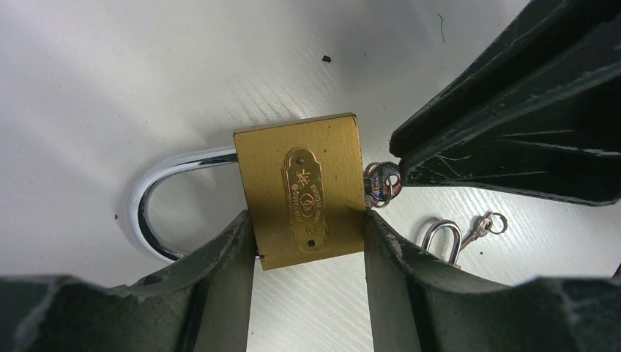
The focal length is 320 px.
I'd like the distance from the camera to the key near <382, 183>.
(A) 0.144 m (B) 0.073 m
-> A
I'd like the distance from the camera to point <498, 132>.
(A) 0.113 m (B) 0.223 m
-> A
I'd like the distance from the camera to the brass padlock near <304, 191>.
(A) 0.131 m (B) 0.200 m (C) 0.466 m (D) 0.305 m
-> A
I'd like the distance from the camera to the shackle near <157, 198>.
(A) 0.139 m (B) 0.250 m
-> A
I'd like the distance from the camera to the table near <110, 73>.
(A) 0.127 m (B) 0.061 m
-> A
